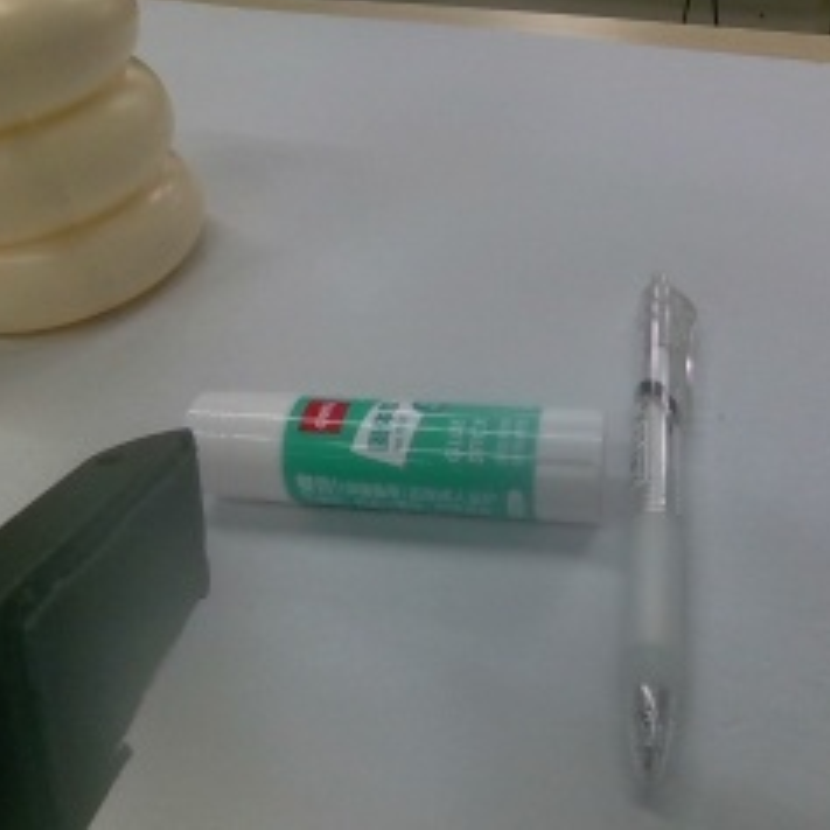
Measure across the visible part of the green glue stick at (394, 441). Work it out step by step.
Actual span ≈ 2.4 cm
Endpoints: (391, 509), (397, 401)
Span in the image = √((397 − 391)² + (509 − 401)²) = 108 px
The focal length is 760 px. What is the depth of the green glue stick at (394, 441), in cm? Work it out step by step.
Distance = focal length × actual span ÷ span in the image = 760 × 2.4 ÷ 108 = 16.9 cm
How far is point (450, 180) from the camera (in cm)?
30.1
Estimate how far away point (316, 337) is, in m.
0.23
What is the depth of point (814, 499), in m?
0.17
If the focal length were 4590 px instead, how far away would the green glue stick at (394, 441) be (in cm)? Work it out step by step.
Distance = focal length × actual span ÷ span in the image = 4590 × 2.4 ÷ 108 = 102.0 cm
